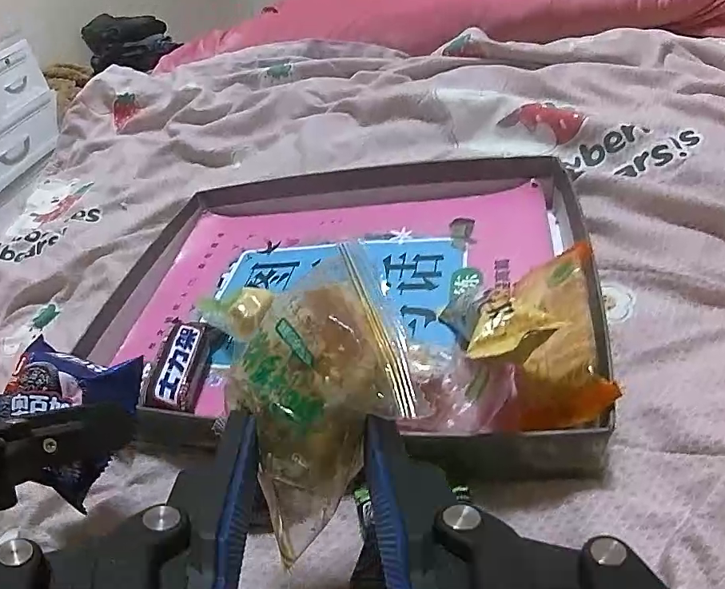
the spot at (233, 104) distance from viewpoint - 0.612 m
the spot at (196, 376) or the spot at (280, 579) in front - The spot at (280, 579)
the spot at (63, 190) camera depth - 0.595 m
